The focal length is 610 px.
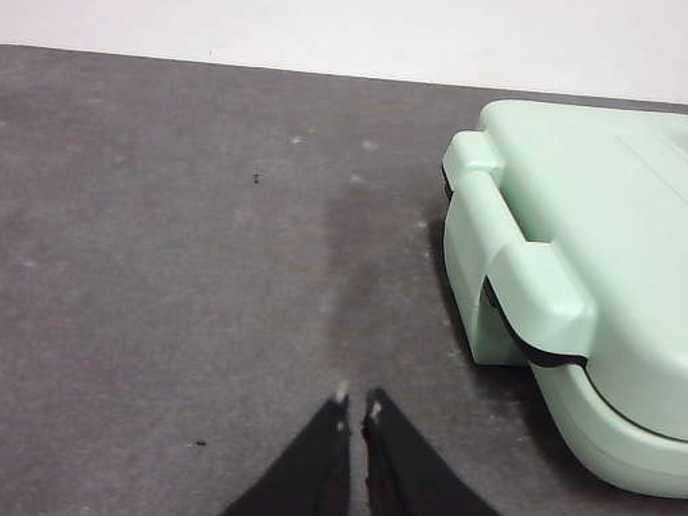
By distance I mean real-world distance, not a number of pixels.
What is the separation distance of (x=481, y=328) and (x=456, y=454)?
0.202ft

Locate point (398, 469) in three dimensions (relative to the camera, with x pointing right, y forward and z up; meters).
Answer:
(0.008, 0.087, -0.030)

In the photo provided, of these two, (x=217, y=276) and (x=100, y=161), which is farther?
(x=100, y=161)

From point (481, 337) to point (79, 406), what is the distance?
0.182 metres

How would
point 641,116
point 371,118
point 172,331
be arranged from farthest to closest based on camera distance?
point 371,118
point 641,116
point 172,331

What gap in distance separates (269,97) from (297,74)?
3.55 inches

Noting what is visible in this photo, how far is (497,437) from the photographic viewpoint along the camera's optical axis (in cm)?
26.9

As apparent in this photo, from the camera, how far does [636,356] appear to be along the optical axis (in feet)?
0.659

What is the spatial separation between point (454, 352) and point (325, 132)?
29.3cm

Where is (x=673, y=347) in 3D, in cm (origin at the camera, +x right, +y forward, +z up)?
(10.7, 19.6, -2.9)

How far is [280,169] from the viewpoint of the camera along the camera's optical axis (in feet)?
1.551

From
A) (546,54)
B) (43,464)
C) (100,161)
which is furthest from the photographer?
(546,54)

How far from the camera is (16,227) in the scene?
0.370 metres

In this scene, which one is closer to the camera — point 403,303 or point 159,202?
point 403,303

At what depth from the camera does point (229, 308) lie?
12.79 inches

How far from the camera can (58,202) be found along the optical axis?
0.399 m

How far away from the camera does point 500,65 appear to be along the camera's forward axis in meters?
0.701

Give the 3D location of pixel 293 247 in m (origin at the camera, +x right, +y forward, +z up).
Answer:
(-0.031, 0.381, 0.006)

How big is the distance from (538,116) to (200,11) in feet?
1.406

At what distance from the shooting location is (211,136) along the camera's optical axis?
0.512 meters

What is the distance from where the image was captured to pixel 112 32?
0.660 metres

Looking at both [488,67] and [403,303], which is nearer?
[403,303]

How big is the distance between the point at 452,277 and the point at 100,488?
20.1 cm
